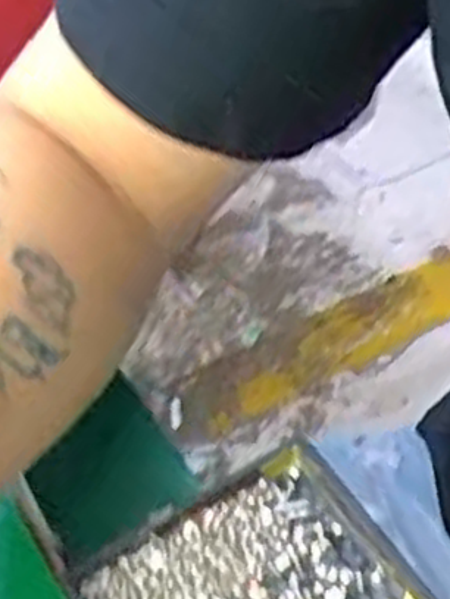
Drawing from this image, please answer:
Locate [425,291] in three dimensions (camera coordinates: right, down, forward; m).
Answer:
(0.289, -0.012, 1.503)

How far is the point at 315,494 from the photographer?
328 millimetres

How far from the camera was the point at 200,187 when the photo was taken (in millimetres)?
364

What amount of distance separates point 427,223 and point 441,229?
2.8 cm

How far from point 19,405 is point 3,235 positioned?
0.048 meters

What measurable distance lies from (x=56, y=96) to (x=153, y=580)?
0.502ft

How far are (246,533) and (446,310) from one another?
1.173m

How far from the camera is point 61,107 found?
0.341 meters

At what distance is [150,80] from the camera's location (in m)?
0.316

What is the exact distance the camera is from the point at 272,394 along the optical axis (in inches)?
54.44

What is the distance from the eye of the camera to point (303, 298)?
1524 millimetres

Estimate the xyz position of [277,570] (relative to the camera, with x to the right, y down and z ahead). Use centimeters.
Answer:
(1.6, 8.3, 31.4)

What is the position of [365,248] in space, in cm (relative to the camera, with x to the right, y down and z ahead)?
(21.2, -7.5, 158.8)

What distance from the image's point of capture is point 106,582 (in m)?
0.317

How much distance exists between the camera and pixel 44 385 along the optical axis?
0.302 m

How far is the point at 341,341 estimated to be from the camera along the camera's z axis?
1.466 m

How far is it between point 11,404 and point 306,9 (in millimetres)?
136

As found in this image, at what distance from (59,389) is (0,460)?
0.028 m
